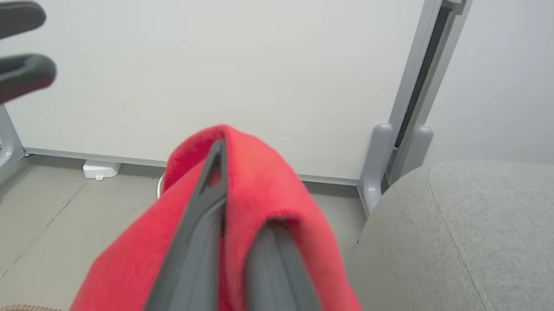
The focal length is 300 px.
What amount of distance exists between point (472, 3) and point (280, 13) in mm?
325

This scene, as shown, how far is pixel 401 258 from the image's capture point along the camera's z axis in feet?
1.14

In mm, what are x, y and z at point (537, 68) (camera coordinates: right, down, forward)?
(479, -162, 589)

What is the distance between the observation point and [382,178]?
773 millimetres

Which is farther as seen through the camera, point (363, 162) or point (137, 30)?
point (363, 162)

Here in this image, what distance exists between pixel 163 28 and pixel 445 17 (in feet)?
1.71

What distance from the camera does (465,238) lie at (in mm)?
306

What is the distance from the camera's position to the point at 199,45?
0.58 metres

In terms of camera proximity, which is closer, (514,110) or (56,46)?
(56,46)

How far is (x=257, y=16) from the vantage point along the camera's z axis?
54.3cm

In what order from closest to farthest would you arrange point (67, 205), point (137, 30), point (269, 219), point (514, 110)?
point (269, 219)
point (137, 30)
point (514, 110)
point (67, 205)

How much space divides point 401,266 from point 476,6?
465 millimetres

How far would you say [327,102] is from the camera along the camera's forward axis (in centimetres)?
64.8

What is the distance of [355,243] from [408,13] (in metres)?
0.49

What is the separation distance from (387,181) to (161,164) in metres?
0.57

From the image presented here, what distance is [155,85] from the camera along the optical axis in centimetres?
63.3

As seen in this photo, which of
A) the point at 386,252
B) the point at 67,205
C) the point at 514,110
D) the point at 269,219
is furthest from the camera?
the point at 67,205

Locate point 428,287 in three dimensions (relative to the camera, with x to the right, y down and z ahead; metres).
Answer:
(0.138, 0.121, 0.300)

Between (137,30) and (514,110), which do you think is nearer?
(137,30)

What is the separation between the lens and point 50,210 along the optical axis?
0.69 meters

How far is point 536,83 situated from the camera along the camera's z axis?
60.7cm

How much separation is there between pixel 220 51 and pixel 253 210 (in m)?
0.57

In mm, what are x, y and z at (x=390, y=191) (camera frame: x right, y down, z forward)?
(156, 50, 446)
